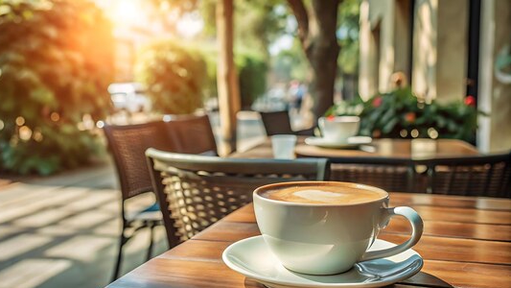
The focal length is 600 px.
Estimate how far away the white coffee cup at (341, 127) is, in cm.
313.5
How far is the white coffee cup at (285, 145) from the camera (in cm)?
300.8
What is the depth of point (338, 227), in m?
0.896
